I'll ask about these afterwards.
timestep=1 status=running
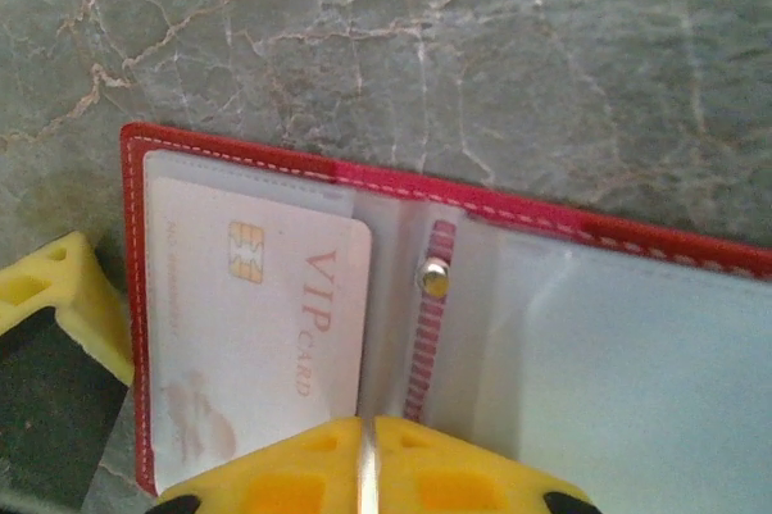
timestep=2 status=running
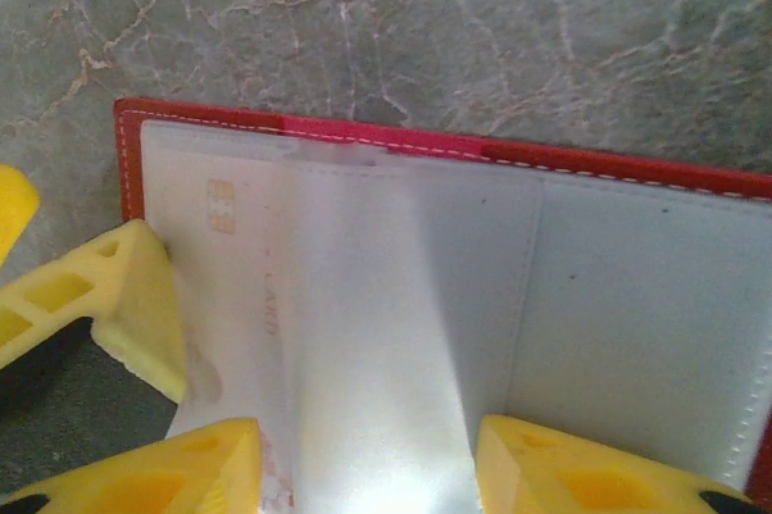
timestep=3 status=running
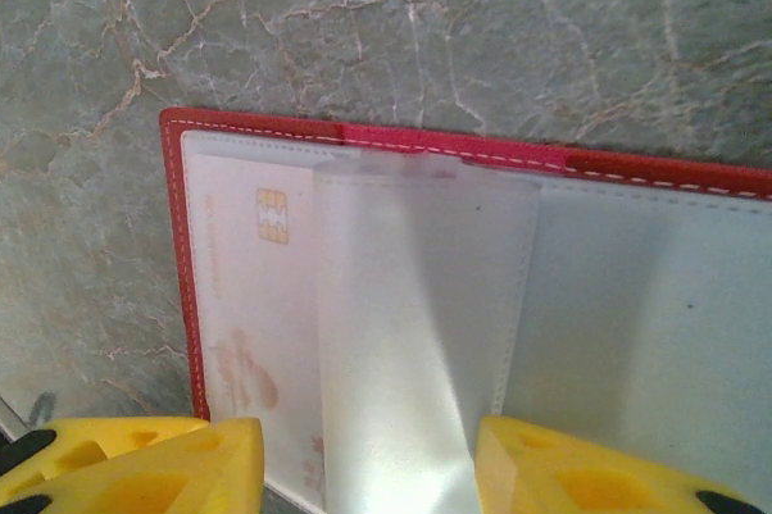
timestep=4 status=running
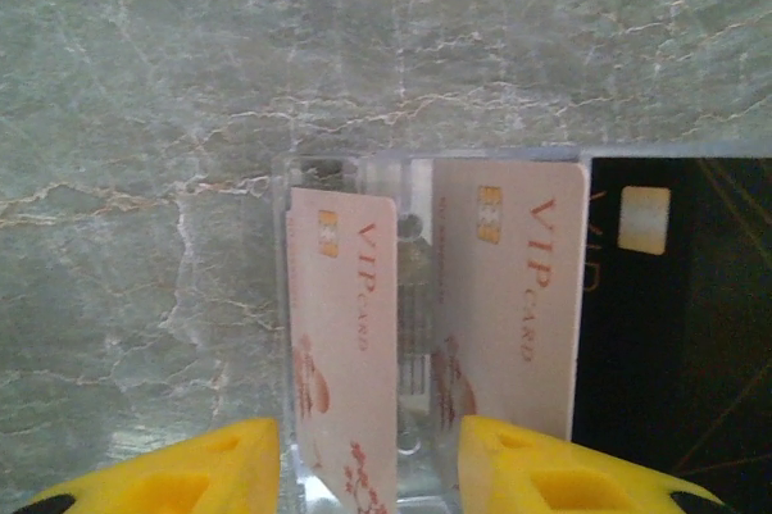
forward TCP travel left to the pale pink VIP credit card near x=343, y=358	31 mm.
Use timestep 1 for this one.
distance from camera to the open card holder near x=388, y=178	86 mm.
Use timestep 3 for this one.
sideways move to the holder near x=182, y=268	Left: 54 mm.
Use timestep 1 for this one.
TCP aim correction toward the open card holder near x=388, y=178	Right: 3 mm, then up: 46 mm.
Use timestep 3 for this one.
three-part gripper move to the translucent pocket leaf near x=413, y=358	Right: 8 mm, then up: 17 mm, then forward: 3 mm.
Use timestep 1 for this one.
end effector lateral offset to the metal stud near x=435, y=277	Right: 11 mm.
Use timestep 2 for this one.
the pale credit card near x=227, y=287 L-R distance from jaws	Left: 33 mm.
